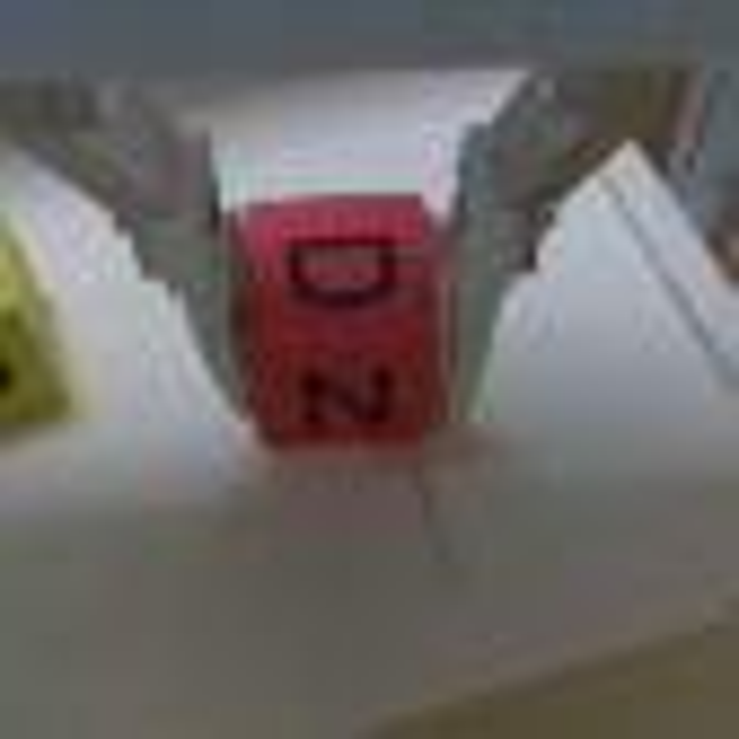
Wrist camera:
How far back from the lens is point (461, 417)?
Around 20.3 cm
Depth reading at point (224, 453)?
Around 20.0 cm
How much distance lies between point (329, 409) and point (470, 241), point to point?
Around 5.5 cm
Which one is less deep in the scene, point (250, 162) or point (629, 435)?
Point (629, 435)
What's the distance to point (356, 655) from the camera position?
Around 17.4 cm
